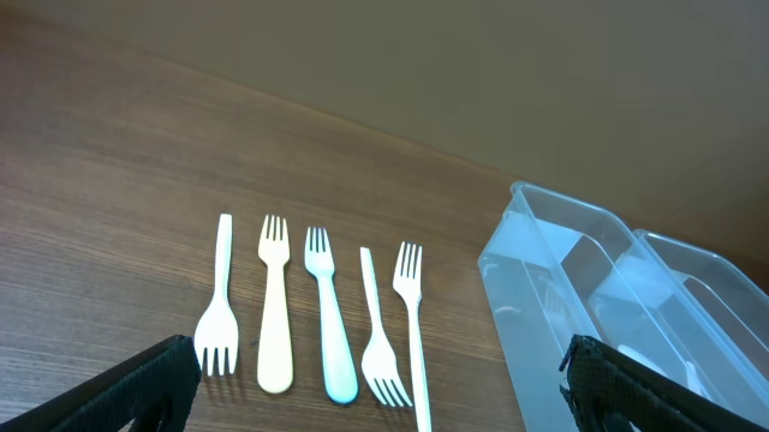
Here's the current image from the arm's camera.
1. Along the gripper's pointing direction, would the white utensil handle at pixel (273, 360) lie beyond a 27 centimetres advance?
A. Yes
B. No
B
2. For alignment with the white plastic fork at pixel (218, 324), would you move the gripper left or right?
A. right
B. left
B
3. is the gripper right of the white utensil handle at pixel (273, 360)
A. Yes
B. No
A
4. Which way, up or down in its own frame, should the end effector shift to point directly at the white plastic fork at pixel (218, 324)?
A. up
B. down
B
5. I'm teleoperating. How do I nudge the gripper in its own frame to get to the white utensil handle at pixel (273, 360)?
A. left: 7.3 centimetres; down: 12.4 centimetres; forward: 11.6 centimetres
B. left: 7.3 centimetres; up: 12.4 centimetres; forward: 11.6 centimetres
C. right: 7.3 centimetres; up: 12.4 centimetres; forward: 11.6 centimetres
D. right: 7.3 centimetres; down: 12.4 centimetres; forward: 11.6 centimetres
A
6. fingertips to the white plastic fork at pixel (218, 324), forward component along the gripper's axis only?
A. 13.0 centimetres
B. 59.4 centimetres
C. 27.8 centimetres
A
